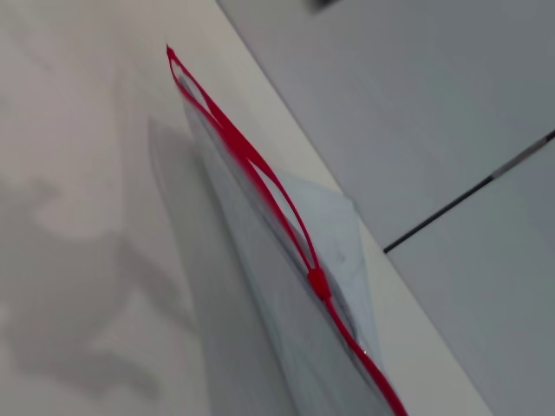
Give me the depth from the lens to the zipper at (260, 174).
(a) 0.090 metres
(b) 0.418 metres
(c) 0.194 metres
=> (b) 0.418 metres
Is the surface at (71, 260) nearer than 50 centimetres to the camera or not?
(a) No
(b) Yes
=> (b) Yes
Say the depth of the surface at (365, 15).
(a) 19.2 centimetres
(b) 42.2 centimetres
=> (b) 42.2 centimetres
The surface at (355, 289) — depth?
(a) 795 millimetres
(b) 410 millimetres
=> (b) 410 millimetres
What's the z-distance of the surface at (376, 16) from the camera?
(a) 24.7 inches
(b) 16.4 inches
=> (b) 16.4 inches
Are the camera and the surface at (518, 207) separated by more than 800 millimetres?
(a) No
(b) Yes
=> (a) No
